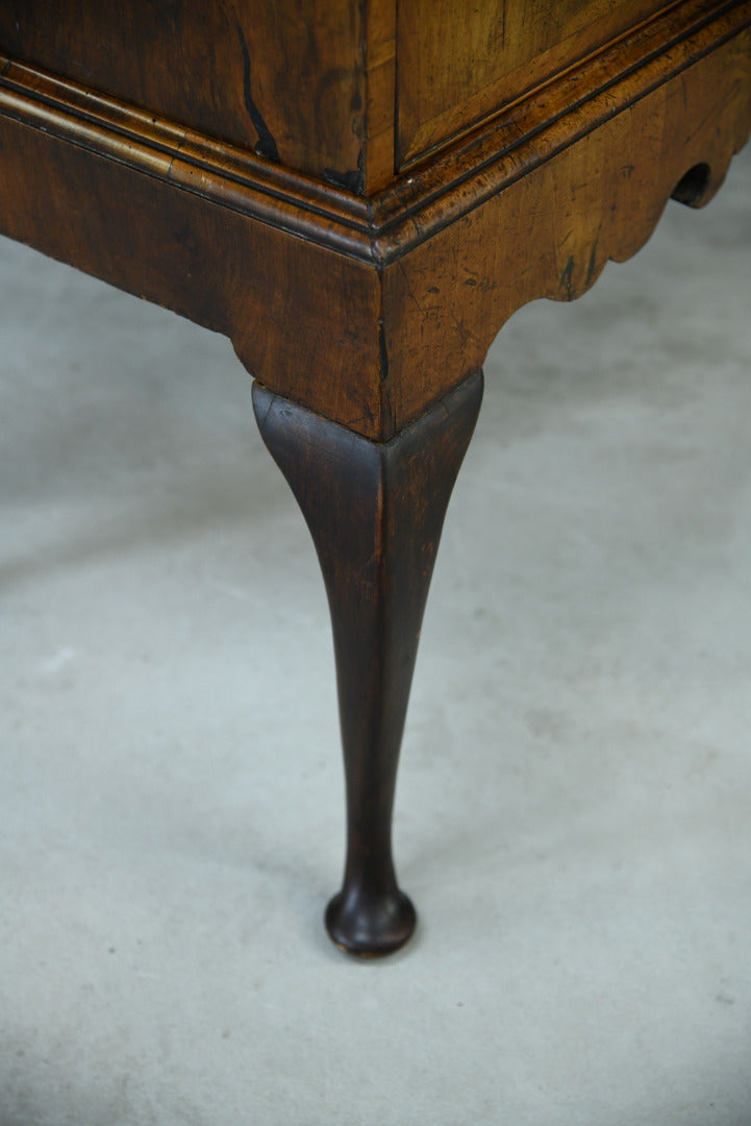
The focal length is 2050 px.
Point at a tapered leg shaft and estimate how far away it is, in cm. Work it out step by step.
Pixel: (370, 613)
Edges: (370, 441), (370, 951)
Span in the image = 951 - 441 = 510 px
Real span ≈ 27.0 cm
Distance = focal length · real span / span in the image = 2050 · 27.0 / 510 = 108.5 cm
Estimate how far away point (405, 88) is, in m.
0.941
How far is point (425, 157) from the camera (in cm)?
97.5
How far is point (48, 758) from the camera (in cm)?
144.1
